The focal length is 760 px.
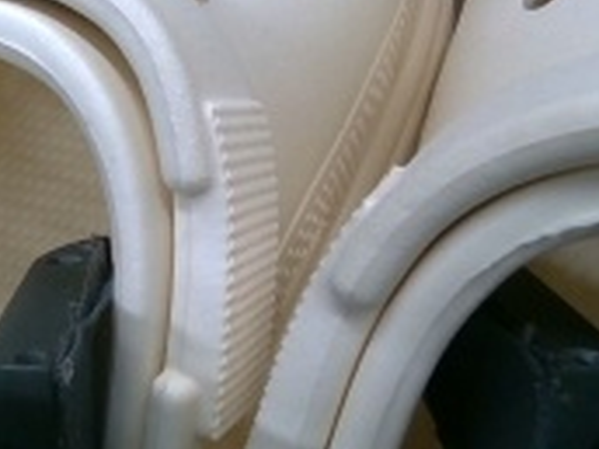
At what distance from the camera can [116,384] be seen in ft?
0.263

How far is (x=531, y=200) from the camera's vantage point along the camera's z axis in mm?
69

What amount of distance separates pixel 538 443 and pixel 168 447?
0.119 ft

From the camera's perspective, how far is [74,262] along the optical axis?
0.284 ft

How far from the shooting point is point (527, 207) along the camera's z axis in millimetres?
70

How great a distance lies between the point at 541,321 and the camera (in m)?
0.078

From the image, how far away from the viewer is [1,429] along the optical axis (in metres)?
0.068

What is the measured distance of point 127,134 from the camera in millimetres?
80

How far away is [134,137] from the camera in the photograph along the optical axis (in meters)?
0.080

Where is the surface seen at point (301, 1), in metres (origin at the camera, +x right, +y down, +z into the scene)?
(0.000, -0.029, 0.100)

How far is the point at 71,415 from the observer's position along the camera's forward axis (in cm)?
7.0

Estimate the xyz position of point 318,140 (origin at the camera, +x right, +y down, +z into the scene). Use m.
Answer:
(0.002, -0.010, 0.097)

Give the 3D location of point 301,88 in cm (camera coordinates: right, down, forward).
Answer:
(0.0, -1.7, 9.6)
